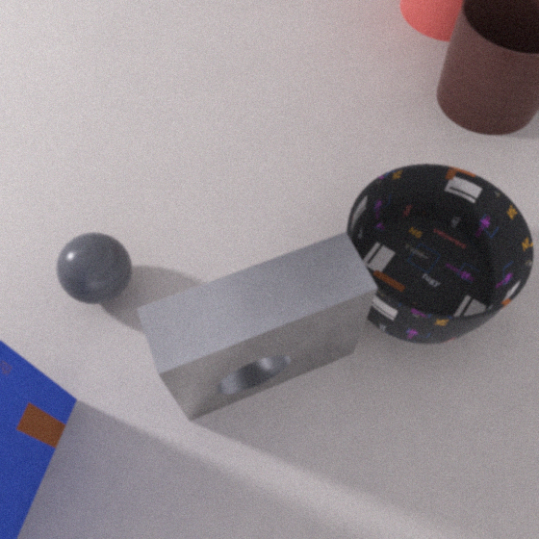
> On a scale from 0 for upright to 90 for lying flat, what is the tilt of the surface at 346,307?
0°
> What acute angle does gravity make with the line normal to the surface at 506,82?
89°
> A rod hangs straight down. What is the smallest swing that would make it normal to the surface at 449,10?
88°
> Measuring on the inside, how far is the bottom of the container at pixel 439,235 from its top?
0.04 metres
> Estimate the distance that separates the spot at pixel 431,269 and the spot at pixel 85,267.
0.19 metres
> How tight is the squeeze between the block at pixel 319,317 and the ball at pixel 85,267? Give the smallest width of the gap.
0.05 metres
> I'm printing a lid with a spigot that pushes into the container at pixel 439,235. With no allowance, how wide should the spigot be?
0.09 metres
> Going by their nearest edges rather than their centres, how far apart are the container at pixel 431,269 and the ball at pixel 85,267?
0.12 metres
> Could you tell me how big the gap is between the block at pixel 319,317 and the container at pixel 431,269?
0.01 metres
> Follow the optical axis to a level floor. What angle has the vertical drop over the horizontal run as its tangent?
62°
